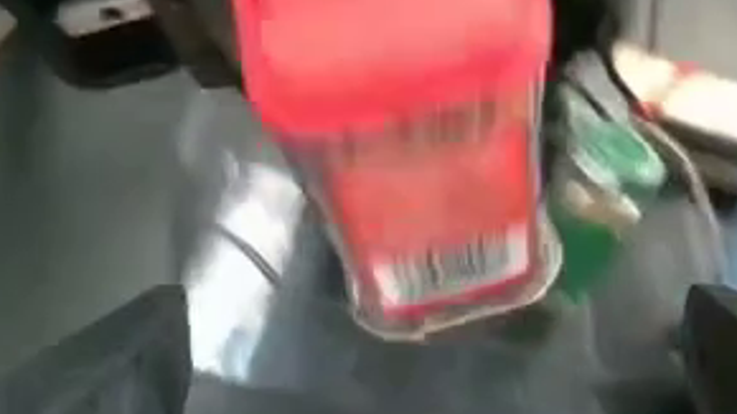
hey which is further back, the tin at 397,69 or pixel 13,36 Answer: pixel 13,36
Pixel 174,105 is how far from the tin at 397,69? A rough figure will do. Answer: ~42 centimeters
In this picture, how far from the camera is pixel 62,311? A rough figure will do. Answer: ~39 centimeters
